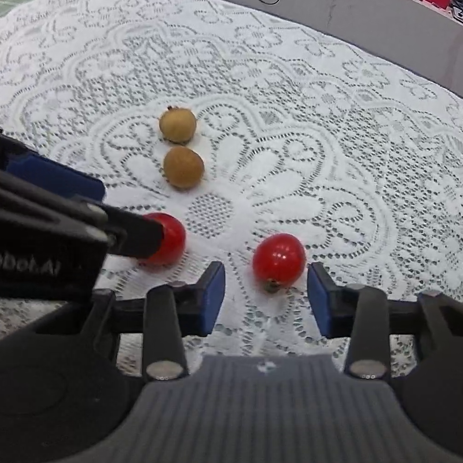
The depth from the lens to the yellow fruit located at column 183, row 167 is 21.5 centimeters.
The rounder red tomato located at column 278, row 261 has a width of 3.1 centimeters.
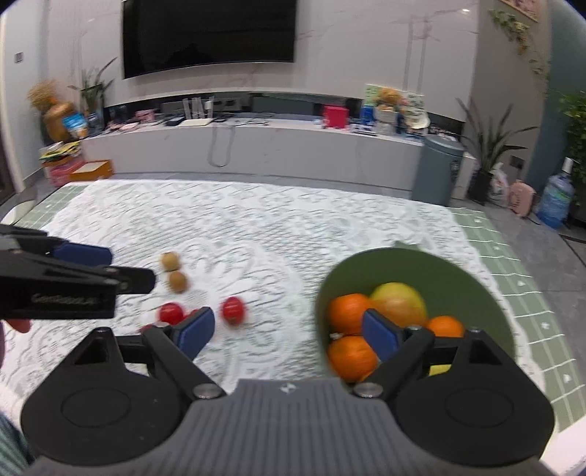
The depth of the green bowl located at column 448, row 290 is 26.2 centimeters.
